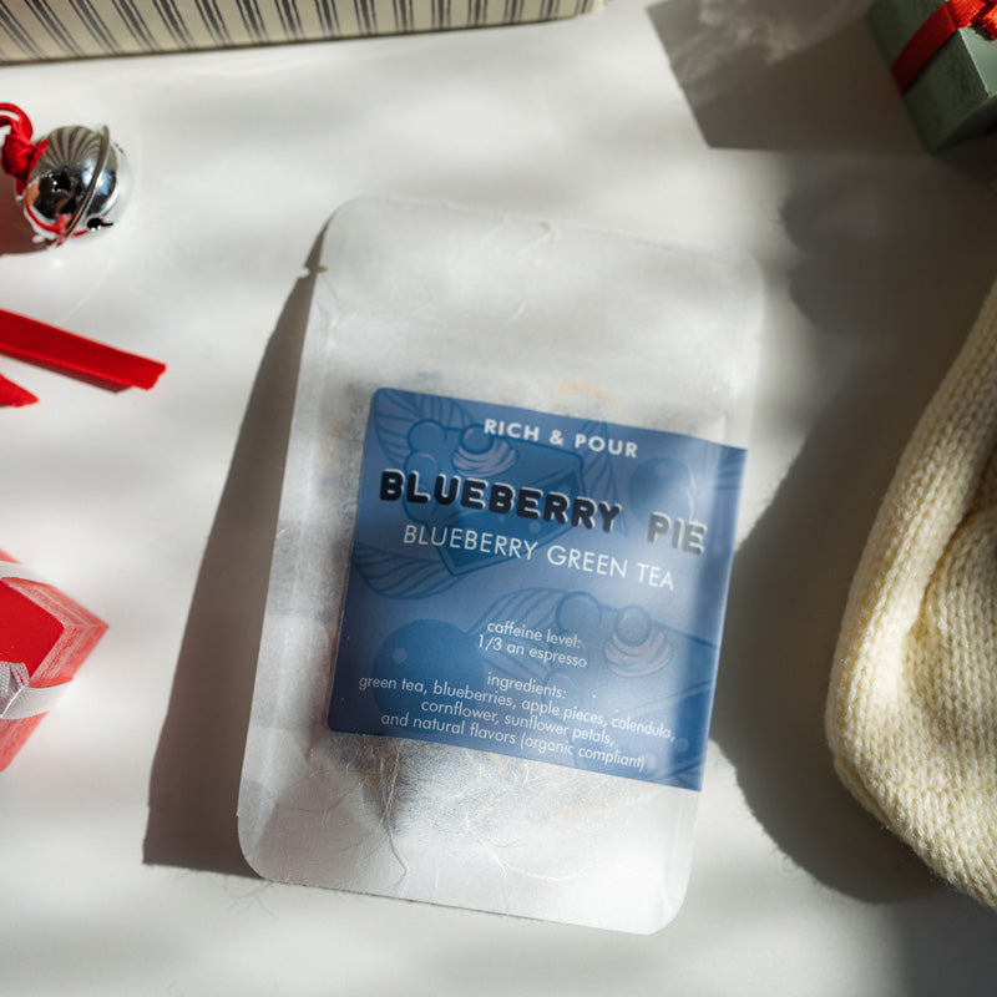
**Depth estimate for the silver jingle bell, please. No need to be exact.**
23 cm

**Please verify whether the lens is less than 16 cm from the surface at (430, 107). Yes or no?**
no

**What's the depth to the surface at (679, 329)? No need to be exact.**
24 cm

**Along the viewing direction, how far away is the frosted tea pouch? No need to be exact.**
23 cm

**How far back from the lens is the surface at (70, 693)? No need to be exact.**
24 cm

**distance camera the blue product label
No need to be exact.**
23 cm

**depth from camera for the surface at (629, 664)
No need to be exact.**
23 cm

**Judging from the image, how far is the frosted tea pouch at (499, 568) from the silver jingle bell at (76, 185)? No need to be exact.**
10 cm

